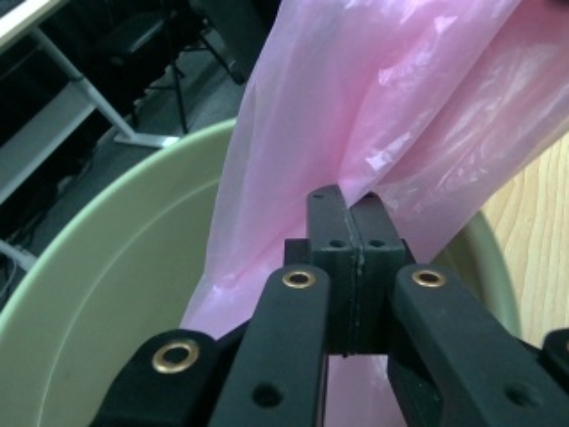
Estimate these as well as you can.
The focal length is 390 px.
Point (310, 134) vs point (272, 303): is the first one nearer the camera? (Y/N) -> N
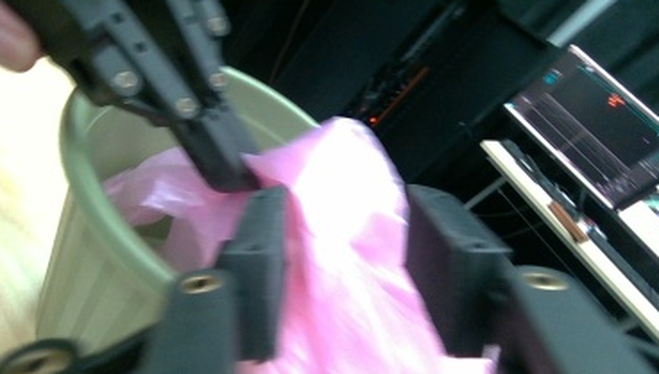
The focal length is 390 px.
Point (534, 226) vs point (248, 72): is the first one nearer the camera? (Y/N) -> N
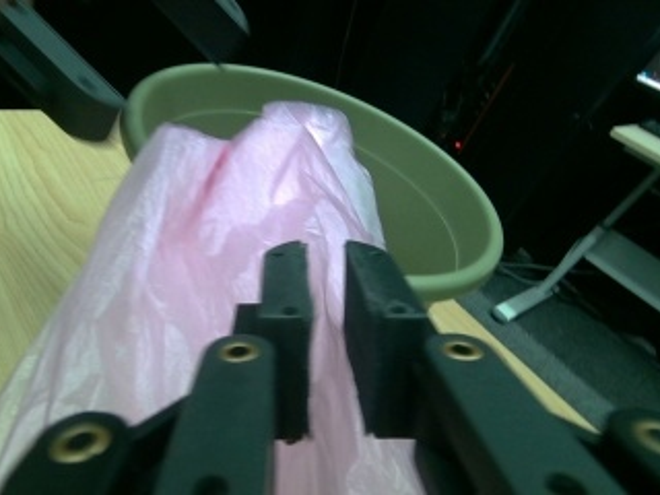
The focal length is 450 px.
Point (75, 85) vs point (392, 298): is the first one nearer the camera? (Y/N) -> N
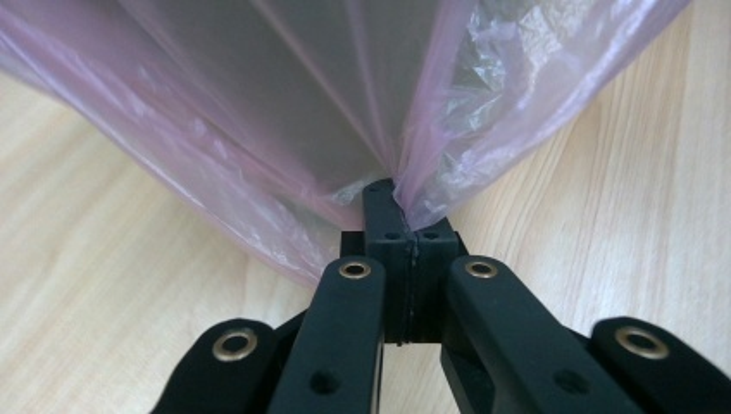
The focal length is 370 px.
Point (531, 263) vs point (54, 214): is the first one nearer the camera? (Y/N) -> Y
